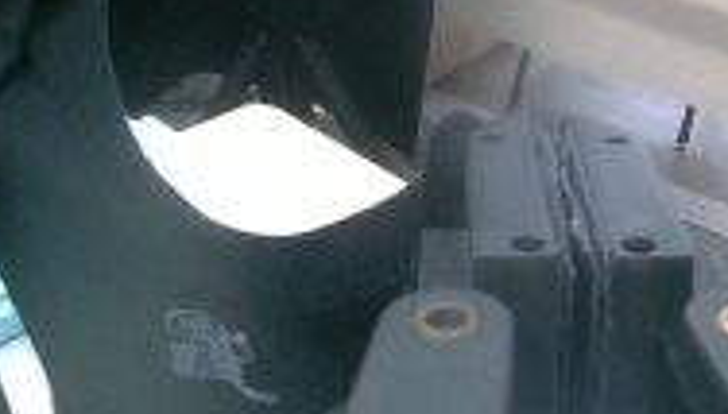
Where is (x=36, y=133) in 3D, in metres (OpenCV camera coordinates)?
(-0.078, -0.018, 0.212)

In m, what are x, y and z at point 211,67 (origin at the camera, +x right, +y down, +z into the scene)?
(-0.316, -0.297, 1.807)

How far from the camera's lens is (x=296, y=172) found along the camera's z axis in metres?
0.66

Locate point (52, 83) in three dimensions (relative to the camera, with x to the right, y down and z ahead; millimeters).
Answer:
(-75, -31, 214)

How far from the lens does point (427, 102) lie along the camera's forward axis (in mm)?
2068

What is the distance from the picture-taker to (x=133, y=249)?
0.20 m

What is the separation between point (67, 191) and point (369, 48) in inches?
55.45

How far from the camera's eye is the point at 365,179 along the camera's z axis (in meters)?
0.65

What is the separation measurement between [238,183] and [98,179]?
0.40 m

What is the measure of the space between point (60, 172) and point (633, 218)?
0.17 meters

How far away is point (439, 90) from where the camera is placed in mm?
2116

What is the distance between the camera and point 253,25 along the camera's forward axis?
68.04 inches

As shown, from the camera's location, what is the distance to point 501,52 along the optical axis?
7.453 feet

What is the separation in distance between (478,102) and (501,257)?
79.76 inches

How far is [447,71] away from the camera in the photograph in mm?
2191

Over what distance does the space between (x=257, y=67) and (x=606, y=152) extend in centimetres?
168.0

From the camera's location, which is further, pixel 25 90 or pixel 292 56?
pixel 292 56

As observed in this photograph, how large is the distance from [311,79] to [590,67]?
565 mm

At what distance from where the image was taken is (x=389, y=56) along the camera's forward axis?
154.5 centimetres
